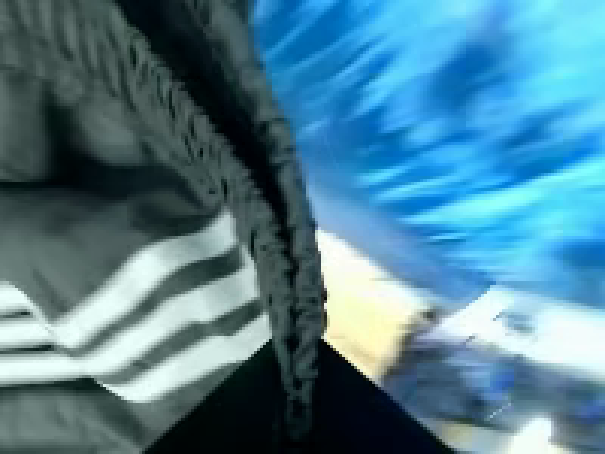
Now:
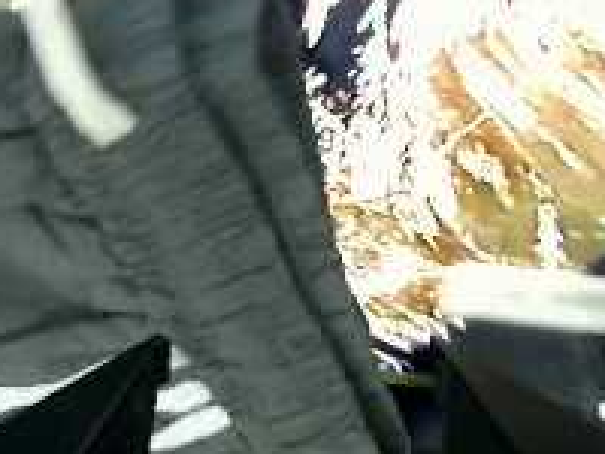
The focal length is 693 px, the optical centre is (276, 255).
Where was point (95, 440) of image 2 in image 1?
on the gripper
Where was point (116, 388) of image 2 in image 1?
on the gripper
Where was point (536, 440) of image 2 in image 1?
on the gripper
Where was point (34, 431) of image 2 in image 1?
on the gripper
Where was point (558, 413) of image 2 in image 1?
on the gripper
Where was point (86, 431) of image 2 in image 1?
on the gripper
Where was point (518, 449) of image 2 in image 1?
on the gripper
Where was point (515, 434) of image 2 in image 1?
on the gripper
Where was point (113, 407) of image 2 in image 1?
on the gripper
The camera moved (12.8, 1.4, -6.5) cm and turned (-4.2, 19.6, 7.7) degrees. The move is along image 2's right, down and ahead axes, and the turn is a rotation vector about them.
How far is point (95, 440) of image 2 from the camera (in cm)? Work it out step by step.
In image 1: it moves with the camera, so can't triangulate
Estimated depth: about 11.6 cm
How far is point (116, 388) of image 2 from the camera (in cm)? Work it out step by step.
In image 1: it moves with the camera, so can't triangulate
Estimated depth: about 13.5 cm
